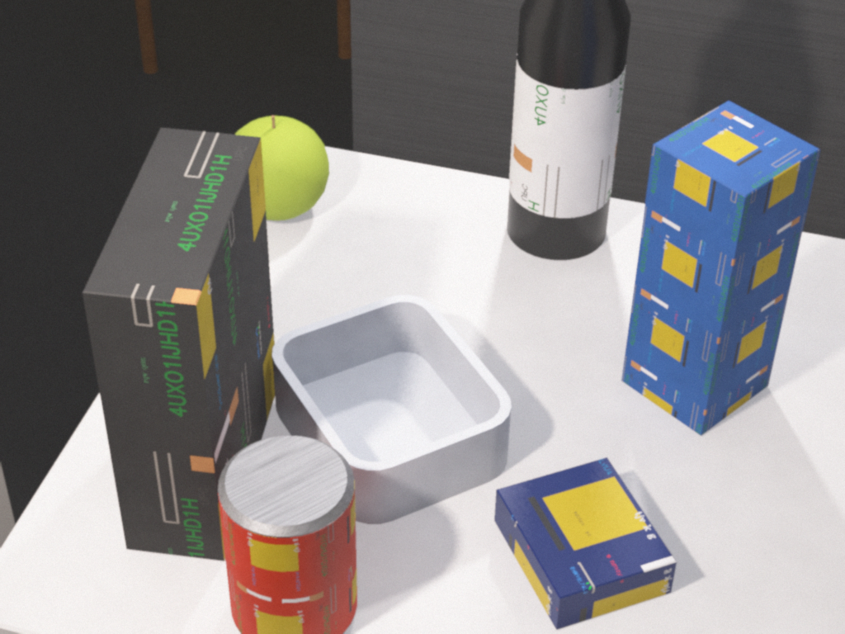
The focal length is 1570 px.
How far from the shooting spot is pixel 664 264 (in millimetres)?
980

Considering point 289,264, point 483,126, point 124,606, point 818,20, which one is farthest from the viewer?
point 483,126

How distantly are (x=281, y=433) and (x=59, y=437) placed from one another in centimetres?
134.5

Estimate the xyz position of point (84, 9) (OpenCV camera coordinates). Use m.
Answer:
(-0.691, -0.629, 3.205)

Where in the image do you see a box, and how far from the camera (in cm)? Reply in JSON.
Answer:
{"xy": [715, 262], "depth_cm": 94.4}

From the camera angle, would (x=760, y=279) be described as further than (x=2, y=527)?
No

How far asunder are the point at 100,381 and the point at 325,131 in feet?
6.78

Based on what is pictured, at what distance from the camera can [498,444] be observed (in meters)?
0.98

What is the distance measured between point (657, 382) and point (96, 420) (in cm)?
37.2

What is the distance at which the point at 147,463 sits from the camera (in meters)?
0.90

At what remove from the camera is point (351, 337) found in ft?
3.45

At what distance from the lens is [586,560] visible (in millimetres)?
912

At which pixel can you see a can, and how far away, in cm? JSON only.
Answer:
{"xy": [290, 537], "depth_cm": 82.4}

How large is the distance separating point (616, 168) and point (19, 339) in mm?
1247

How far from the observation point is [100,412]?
1.04 meters

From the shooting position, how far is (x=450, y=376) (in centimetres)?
104.6

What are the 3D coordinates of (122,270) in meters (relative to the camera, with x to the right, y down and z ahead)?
(-0.159, -0.025, 0.829)

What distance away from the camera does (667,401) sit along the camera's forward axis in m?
1.04

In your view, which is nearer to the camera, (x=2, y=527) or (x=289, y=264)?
(x=289, y=264)
